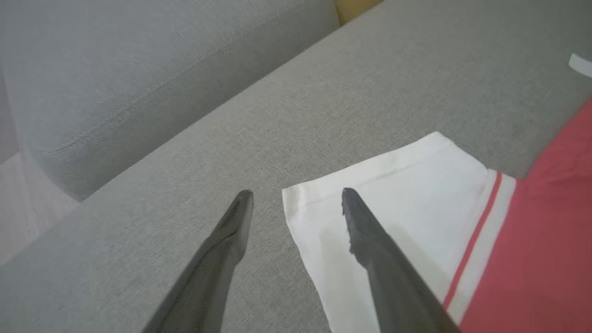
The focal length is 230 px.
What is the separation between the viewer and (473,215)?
0.466 ft

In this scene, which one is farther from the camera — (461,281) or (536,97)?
(536,97)

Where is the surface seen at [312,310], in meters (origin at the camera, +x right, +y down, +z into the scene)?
(0.010, 0.079, 0.131)

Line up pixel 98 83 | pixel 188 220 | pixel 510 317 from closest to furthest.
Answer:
1. pixel 510 317
2. pixel 188 220
3. pixel 98 83

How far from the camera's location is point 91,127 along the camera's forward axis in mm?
275

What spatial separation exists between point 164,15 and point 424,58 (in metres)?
0.35

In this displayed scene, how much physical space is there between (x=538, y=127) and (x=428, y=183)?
11.2 centimetres

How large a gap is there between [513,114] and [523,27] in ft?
0.45

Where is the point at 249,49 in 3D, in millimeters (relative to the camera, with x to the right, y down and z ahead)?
(-71, -195, 345)

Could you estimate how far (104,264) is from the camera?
15.8 centimetres

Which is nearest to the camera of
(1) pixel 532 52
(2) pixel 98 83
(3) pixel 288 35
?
(1) pixel 532 52

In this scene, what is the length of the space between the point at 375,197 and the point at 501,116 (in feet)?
0.42

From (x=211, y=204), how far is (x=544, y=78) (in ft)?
1.00

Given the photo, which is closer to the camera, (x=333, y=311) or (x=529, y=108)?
(x=333, y=311)

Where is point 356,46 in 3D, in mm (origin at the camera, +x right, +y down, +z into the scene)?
(63, -136, 235)

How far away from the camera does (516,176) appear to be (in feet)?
0.50

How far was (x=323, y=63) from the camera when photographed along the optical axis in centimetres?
22.8

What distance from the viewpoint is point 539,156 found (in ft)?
0.52

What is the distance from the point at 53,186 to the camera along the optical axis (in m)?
0.30

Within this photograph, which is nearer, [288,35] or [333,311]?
[333,311]

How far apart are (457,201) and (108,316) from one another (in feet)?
0.79

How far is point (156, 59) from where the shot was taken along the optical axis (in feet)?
0.97

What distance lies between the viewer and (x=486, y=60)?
20.3cm
